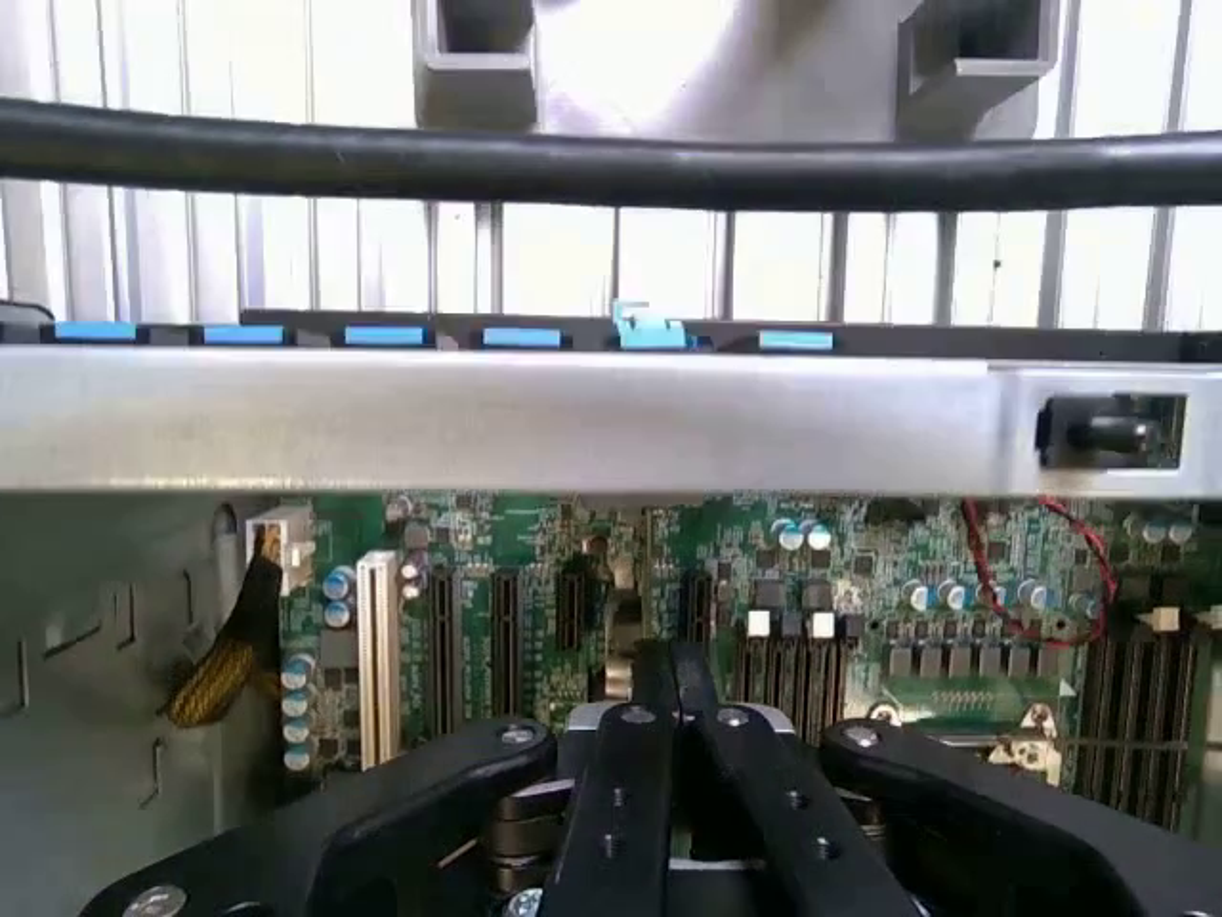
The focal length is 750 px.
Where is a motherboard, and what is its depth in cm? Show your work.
Location: (829, 606)
Endpoints: (281, 636), (1203, 665)
Size in the image = √((1203 − 281)² + (665 − 636)²) = 922 px
True size ≈ 31.5 cm
Depth = focal length × true size / size in the image = 750 × 31.5 / 922 = 25.6 cm
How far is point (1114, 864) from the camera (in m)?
0.076
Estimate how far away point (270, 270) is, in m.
0.248
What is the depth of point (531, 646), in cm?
25.0
